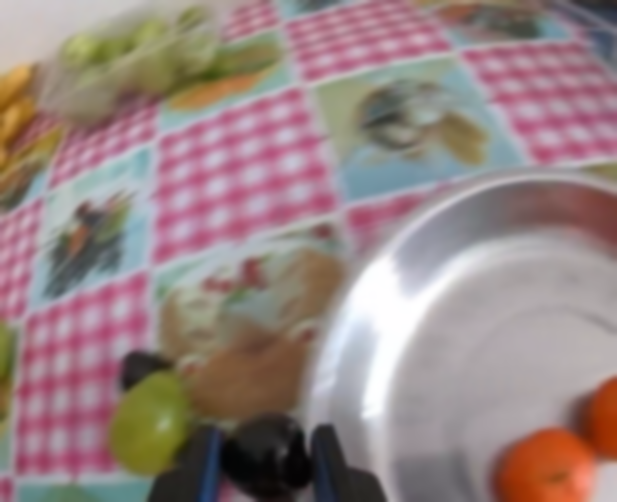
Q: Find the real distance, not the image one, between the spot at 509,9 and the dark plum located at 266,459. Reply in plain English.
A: The Euclidean distance from the spot at 509,9 to the dark plum located at 266,459 measures 0.41 metres.
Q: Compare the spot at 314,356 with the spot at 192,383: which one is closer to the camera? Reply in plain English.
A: Depth-wise, of the spot at 314,356 and the spot at 192,383, the nearer is the spot at 314,356.
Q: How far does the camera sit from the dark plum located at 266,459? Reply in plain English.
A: The distance from the camera to the dark plum located at 266,459 comes out to 0.10 metres.
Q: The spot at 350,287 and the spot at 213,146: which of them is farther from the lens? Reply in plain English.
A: Comparing the spot at 213,146 and the spot at 350,287, the more distant object is the spot at 213,146.
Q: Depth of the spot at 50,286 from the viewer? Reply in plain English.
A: The camera is separated from the spot at 50,286 by 0.27 metres.
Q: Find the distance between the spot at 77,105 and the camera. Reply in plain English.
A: As far as I can tell, the spot at 77,105 is 0.32 metres from the camera.
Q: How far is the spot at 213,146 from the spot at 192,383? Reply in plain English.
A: distance from the spot at 213,146 to the spot at 192,383 is roughly 0.17 metres
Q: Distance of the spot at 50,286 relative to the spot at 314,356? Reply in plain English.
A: The 3D distance between the spot at 314,356 and the spot at 50,286 comes to 0.23 metres.
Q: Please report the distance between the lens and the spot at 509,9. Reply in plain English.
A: The distance from the camera to the spot at 509,9 comes out to 0.31 metres.
